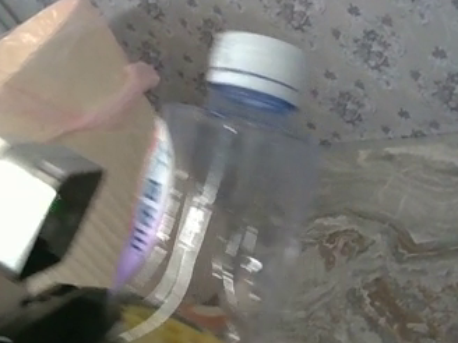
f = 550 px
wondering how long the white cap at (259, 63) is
approx. 33 mm
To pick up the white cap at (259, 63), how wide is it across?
approx. 18 mm
